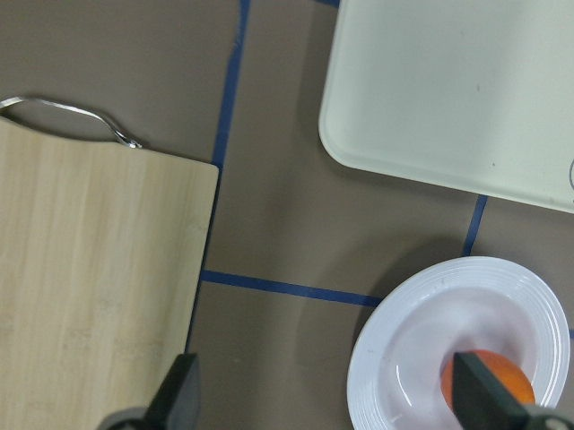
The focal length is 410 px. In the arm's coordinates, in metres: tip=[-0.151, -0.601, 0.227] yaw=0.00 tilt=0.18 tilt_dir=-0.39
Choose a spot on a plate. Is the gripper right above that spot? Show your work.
Plate: at (465, 304)
Going straight down, the gripper lands at: (263, 238)
Gap right in the picture: about 0.196 m
Gap up in the picture: about -0.072 m
Picture right, in the arm's axes = (cos(yaw), sin(yaw)) = (cos(0.00), sin(0.00)) = (1.000, 0.000)
Picture up, in the arm's axes = (-sin(yaw), cos(yaw)) = (0.000, 1.000)
Move = gap right * picture right + gap up * picture up = 0.196 * (1.000, 0.000) + (-0.072) * (0.000, 1.000) = (0.196, -0.072) m
Goal = tip + move = (-0.151, -0.601) + (0.196, -0.072) = (0.045, -0.673) m
Length of the move = sqrt(0.196^2 + (-0.072)^2) = 0.209 m
Lined up (within 0.02 m)? 0.209 >= 0.02, so no
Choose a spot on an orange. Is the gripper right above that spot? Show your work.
Orange: at (508, 374)
Going straight down, the gripper lands at: (263, 238)
Gap right in the picture: about 0.235 m
Gap up in the picture: about -0.139 m
Picture right, in the arm's axes = (cos(yaw), sin(yaw)) = (cos(0.00), sin(0.00)) = (1.000, 0.000)
Picture up, in the arm's axes = (-sin(yaw), cos(yaw)) = (0.000, 1.000)
Move = gap right * picture right + gap up * picture up = 0.235 * (1.000, 0.000) + (-0.139) * (0.000, 1.000) = (0.235, -0.139) m
Goal = tip + move = (-0.151, -0.601) + (0.235, -0.139) = (0.084, -0.740) m
Length of the move = sqrt(0.235^2 + (-0.139)^2) = 0.273 m
Lined up (within 0.02 m)? 0.273 >= 0.02, so no
